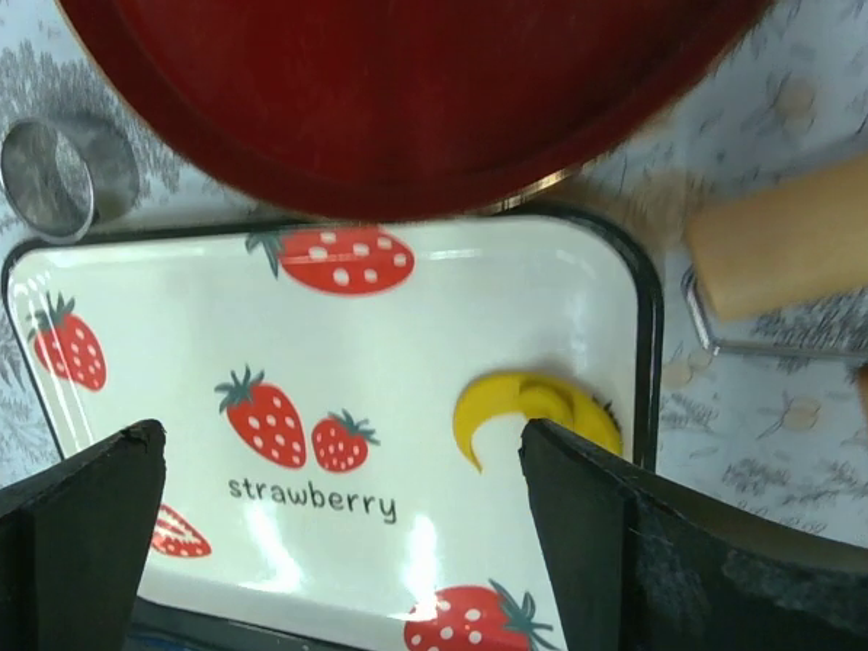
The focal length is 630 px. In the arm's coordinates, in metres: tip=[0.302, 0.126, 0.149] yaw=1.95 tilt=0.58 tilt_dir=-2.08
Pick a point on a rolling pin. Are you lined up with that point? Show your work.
Rolling pin: pixel (851, 228)
Where the gripper would land: (473, 268)
Offset right in the picture ≈ 0.116 m
Offset up in the picture ≈ 0.035 m
Picture right, in the arm's axes = (cos(yaw), sin(yaw)) = (cos(1.95), sin(1.95)) = (-0.370, 0.929)
Picture up, in the arm's axes = (-sin(yaw), cos(yaw)) = (-0.929, -0.370)
Move = offset right × picture right + offset up × picture up = 0.116 × (-0.370, 0.929) + 0.035 × (-0.929, -0.370) = (-0.075, 0.095) m
Goal = tip + move = (0.302, 0.126) + (-0.075, 0.095) = (0.227, 0.221) m
Length of the move = √((-0.075)² + 0.095²) = 0.121 m
Lined up (within 0.02 m)? 0.121 ≥ 0.02, so no
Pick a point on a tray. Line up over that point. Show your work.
Tray: pixel (338, 519)
Where the gripper would land: (473, 268)
Offset right in the picture ≈ -0.067 m
Offset up in the picture ≈ -0.156 m
Picture right, in the arm's axes = (cos(yaw), sin(yaw)) = (cos(1.95), sin(1.95)) = (-0.370, 0.929)
Picture up, in the arm's axes = (-sin(yaw), cos(yaw)) = (-0.929, -0.370)
Move = offset right × picture right + offset up × picture up = -0.067 × (-0.370, 0.929) + (-0.156) × (-0.929, -0.370) = (0.170, -0.005) m
Goal = tip + move = (0.302, 0.126) + (0.170, -0.005) = (0.472, 0.121) m
Length of the move = √(0.170² + (-0.005)²) = 0.170 m
Already lined up (within 0.02 m)? 0.170 ≥ 0.02, so no
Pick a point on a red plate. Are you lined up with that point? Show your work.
Red plate: pixel (377, 109)
Where the gripper would land: (473, 268)
Offset right in the picture ≈ -0.044 m
Offset up in the picture ≈ 0.063 m
Picture right, in the arm's axes = (cos(yaw), sin(yaw)) = (cos(1.95), sin(1.95)) = (-0.370, 0.929)
Picture up, in the arm's axes = (-sin(yaw), cos(yaw)) = (-0.929, -0.370)
Move = offset right × picture right + offset up × picture up = -0.044 × (-0.370, 0.929) + 0.063 × (-0.929, -0.370) = (-0.042, -0.064) m
Goal = tip + move = (0.302, 0.126) + (-0.042, -0.064) = (0.260, 0.062) m
Length of the move = √((-0.042)² + (-0.064)²) = 0.077 m
Lined up (within 0.02 m)? 0.077 ≥ 0.02, so no
